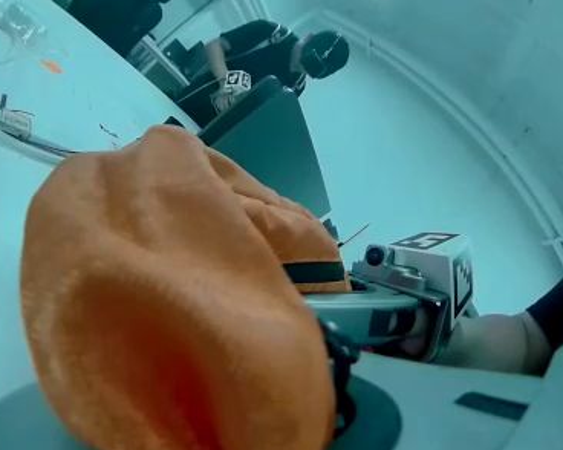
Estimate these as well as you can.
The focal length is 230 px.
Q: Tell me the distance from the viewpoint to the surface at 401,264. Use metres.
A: Maybe 0.211 m.
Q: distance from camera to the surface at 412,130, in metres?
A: I'd say 2.205 m.
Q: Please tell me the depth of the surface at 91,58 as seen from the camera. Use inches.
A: The surface at 91,58 sits about 12.4 in away.
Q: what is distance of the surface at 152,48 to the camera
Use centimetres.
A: I'd estimate 175.1 cm.
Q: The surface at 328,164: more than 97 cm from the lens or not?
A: yes
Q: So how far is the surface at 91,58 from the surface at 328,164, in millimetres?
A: They're about 2200 mm apart.
